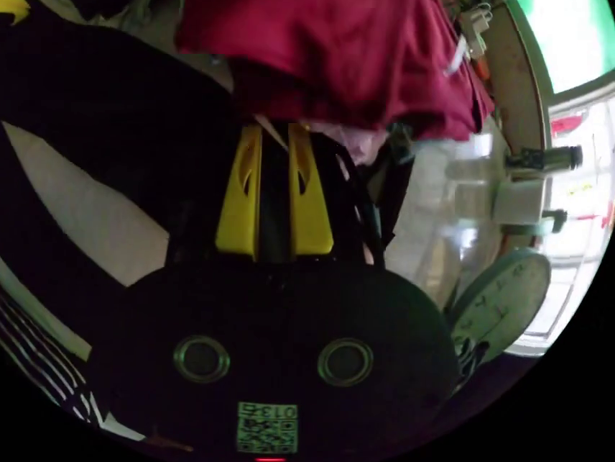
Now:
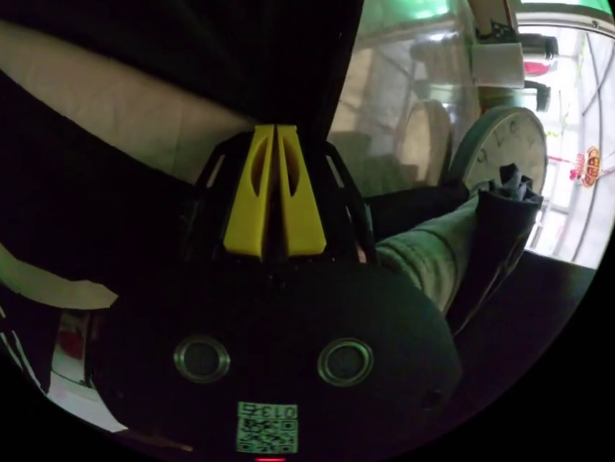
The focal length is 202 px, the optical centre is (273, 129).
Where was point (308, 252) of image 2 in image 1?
on the gripper
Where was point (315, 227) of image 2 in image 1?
on the gripper
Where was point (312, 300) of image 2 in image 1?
on the gripper
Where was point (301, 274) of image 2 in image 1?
on the gripper
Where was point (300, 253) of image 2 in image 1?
on the gripper
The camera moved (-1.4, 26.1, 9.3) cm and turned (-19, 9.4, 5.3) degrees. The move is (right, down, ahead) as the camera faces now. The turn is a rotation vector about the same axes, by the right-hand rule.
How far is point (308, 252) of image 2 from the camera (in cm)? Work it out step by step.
In image 1: it moves with the camera, so can't triangulate
Depth by eye ~ 5.8 cm
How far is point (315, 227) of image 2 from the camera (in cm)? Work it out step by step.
In image 1: it moves with the camera, so can't triangulate
Depth by eye ~ 6.3 cm
